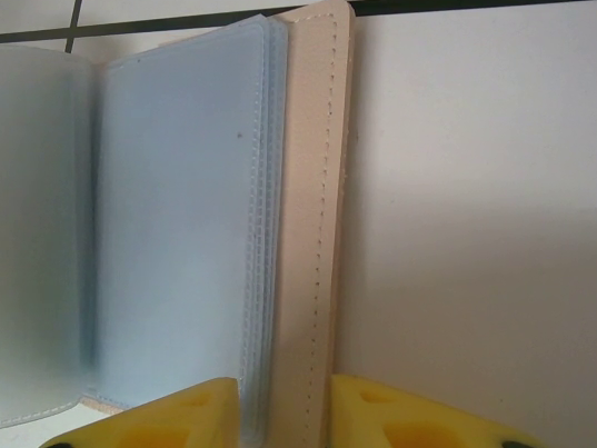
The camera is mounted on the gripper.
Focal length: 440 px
the surface at <309, 248> depth value ... 9.4 cm
the surface at <314, 142> depth ... 9.6 cm
the surface at <573, 390> compared to the surface at <279, 125>, nearer ... The surface at <573, 390>
the surface at <49, 392> depth (from camera) ... 11.5 cm
measured distance the surface at <314, 142> to the surface at <100, 190> ... 6.6 cm
